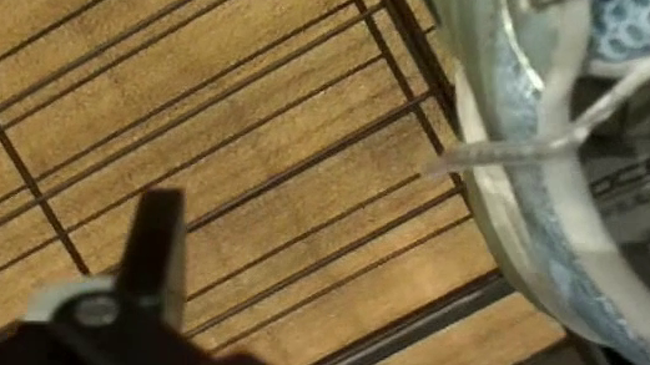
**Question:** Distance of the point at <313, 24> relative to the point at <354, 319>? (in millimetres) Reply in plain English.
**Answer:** roughly 190 mm

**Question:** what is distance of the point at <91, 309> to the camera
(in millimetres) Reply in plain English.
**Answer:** Approximately 114 mm.

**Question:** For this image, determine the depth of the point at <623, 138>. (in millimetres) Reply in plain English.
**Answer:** The point at <623, 138> sits about 195 mm away.

